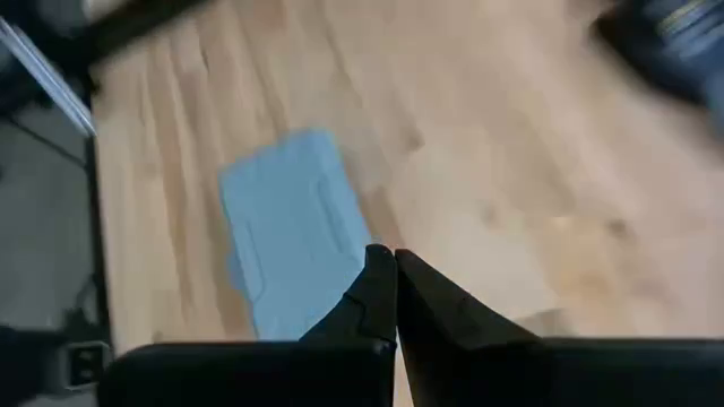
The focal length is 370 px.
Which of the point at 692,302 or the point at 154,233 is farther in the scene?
the point at 154,233

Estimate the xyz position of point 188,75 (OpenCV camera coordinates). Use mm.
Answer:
(-229, -170, 479)

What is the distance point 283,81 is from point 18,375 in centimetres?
40.1

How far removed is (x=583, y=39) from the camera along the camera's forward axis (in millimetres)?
346

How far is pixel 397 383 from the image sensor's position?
12.42 inches

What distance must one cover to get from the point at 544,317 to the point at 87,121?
602mm

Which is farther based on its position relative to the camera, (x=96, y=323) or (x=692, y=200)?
(x=96, y=323)

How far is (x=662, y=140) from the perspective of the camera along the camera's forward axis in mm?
306

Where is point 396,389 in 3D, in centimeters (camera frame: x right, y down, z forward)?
(2.8, 15.8, 31.4)

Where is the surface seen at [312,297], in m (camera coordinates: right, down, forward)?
(-0.043, 0.079, 0.312)

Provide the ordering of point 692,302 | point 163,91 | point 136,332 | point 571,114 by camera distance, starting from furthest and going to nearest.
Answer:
1. point 163,91
2. point 136,332
3. point 571,114
4. point 692,302

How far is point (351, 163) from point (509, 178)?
15.4 cm

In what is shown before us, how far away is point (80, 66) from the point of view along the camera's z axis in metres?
0.525

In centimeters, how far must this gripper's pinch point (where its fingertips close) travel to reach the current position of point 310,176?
23.9

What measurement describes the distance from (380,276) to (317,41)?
0.413m

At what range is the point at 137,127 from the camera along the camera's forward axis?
481 millimetres

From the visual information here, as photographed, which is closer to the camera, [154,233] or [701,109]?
[701,109]

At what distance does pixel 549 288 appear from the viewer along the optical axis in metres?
0.303

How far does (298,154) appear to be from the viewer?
0.346 meters

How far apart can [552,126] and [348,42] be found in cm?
23.8

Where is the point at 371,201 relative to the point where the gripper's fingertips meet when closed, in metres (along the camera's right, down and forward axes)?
(-0.003, -0.022, 0.257)

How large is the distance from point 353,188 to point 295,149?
70mm

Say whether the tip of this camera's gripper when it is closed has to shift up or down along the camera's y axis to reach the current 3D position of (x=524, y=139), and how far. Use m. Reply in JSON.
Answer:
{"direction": "up", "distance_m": 0.079}

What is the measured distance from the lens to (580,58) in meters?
0.342

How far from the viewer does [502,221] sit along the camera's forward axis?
0.327 m

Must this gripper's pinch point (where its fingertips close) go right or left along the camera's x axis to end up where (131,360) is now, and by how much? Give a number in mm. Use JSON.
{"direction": "left", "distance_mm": 32}

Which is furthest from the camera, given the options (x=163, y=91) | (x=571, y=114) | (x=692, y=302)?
(x=163, y=91)
